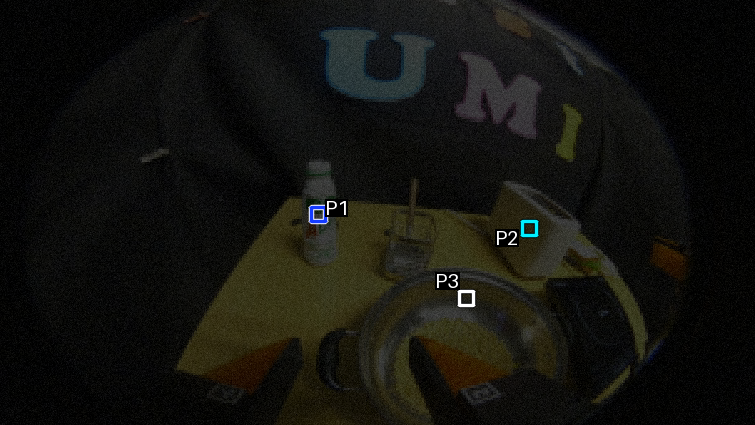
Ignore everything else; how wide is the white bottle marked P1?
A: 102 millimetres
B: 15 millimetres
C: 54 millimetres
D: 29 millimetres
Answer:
C
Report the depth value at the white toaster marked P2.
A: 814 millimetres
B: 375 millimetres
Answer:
B
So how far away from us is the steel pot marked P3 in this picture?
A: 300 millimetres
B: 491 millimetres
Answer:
A
